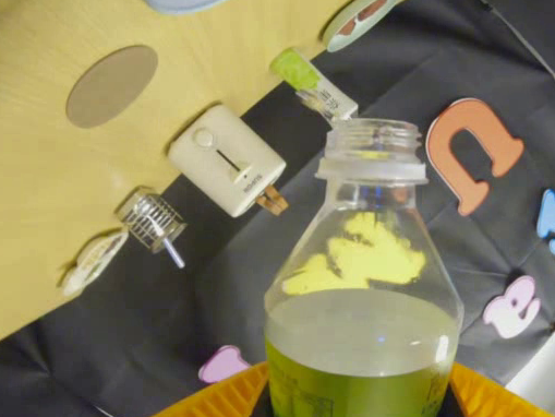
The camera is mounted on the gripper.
I want to know how far the uncapped bottle at (361, 333) is from the camera.
=> I'd estimate 8.4 centimeters.
Of the two, the round coaster at (111, 85) and the surface at (215, 239), which is closest to the camera?
=> The closer one is the round coaster at (111, 85).
I need the depth offset of the surface at (493, 188) relative to the surface at (415, 12), please.
=> It's 11.6 centimeters farther away.
Which sits closer to the camera, the surface at (425, 31) or the surface at (219, 62), in this frame?
=> The surface at (219, 62) is closer.
